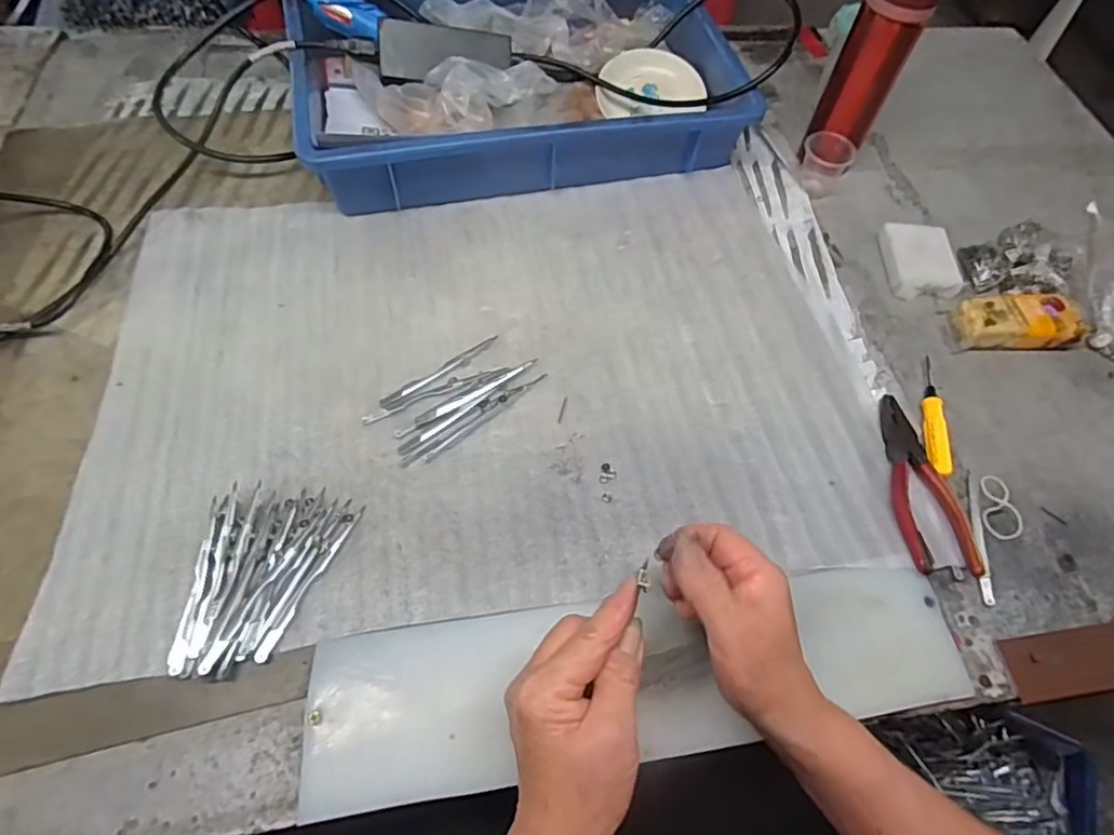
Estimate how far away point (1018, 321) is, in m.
0.546
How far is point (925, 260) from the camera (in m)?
0.591
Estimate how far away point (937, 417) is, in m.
0.503
